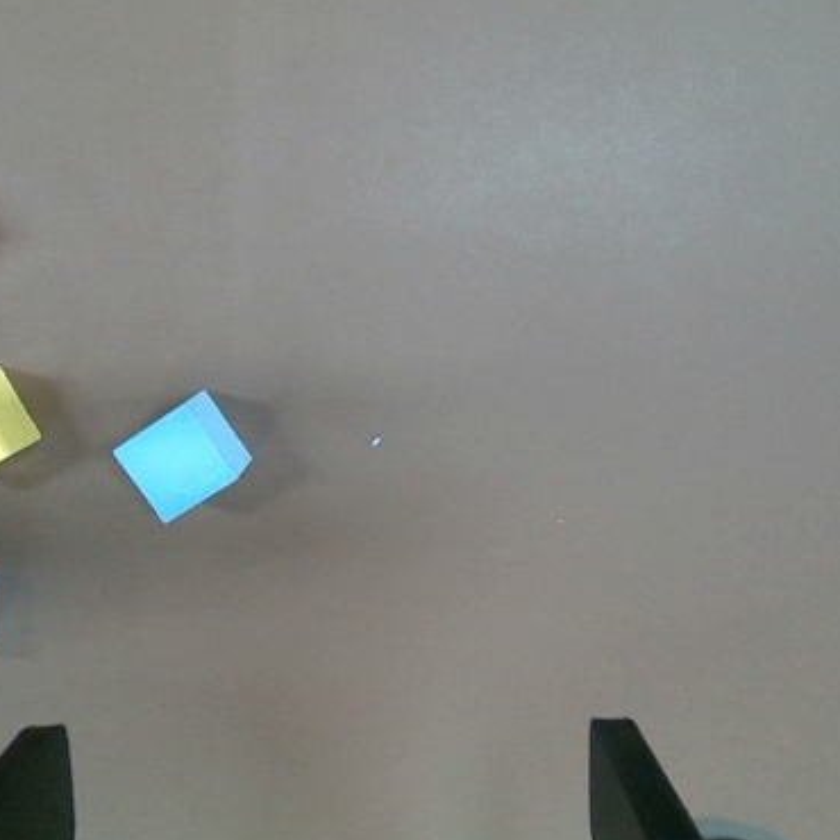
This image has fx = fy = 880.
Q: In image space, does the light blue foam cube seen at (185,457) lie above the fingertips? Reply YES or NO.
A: YES.
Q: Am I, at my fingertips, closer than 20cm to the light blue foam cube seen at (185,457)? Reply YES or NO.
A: NO.
